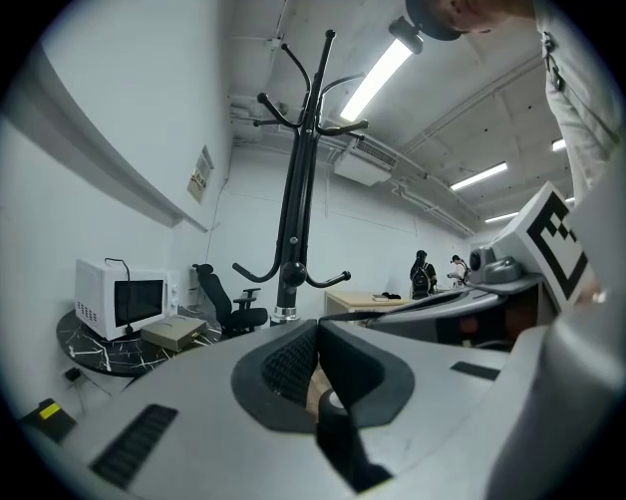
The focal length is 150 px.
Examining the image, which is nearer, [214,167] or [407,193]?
[214,167]

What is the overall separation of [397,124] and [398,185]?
3.787ft

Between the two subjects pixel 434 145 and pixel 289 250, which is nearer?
pixel 289 250

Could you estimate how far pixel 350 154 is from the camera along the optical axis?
207.1cm

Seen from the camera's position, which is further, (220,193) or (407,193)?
(407,193)

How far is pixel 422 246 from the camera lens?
339.8 centimetres

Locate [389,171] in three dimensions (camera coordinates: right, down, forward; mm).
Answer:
(1374, -1413, 2357)

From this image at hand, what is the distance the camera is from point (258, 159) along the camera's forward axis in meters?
2.260

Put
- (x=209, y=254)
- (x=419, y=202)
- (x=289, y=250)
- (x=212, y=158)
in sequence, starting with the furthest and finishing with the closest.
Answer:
1. (x=419, y=202)
2. (x=209, y=254)
3. (x=212, y=158)
4. (x=289, y=250)

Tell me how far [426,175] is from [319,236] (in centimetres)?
223.2

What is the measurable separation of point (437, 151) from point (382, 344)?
12.591 feet

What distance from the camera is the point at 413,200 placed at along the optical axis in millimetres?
2883

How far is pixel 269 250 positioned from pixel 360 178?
210.3 centimetres

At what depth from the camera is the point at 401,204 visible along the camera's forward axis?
3.285 metres

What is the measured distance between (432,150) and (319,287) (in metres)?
3.690

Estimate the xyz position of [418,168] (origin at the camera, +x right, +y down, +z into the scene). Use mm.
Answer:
(2264, -1749, 2607)

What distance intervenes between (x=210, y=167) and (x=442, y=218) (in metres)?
5.310

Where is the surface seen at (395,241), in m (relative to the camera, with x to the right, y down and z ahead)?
(1.805, -0.183, 3.059)

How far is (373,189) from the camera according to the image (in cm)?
300.8

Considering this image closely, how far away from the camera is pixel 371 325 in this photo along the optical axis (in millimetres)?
119

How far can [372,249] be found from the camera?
9.216 ft

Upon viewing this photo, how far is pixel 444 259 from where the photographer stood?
3756mm

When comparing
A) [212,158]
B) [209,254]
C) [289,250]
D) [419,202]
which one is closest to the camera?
[289,250]
